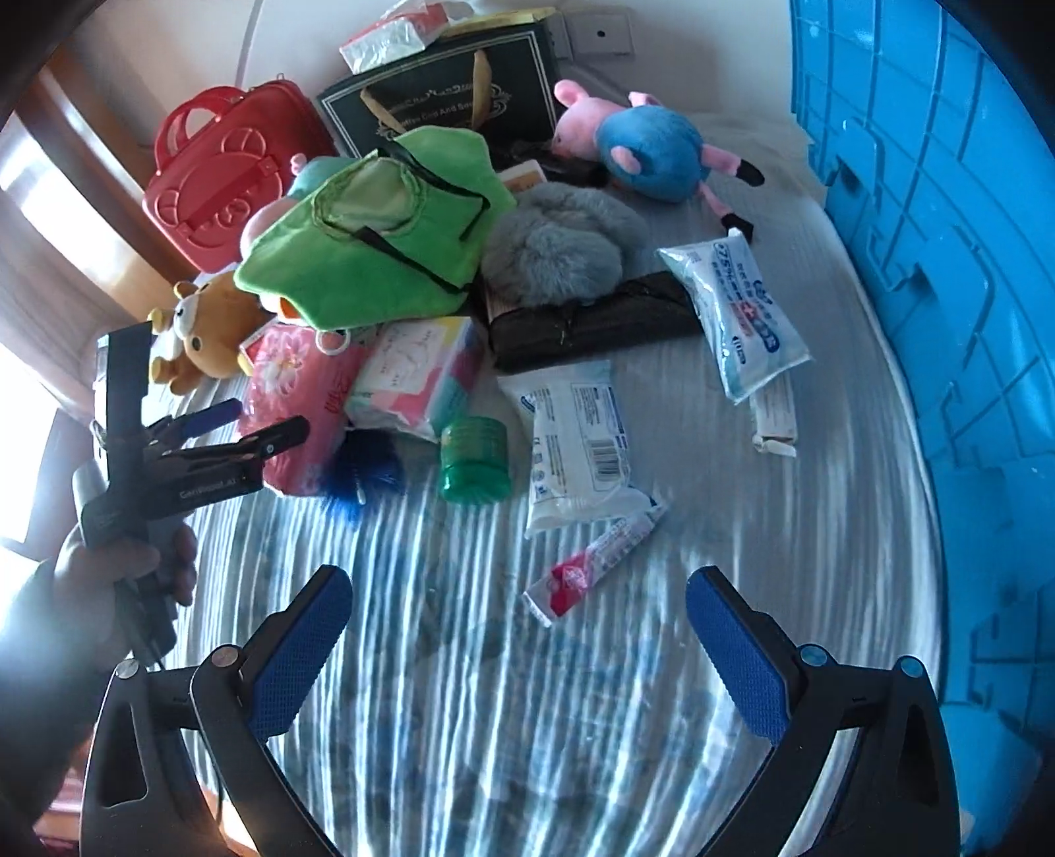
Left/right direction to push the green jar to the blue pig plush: right.
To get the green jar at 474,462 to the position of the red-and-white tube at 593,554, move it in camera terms 5.6 centimetres right, 4.3 centimetres down and 0.6 centimetres back.
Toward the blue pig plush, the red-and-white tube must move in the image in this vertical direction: up.
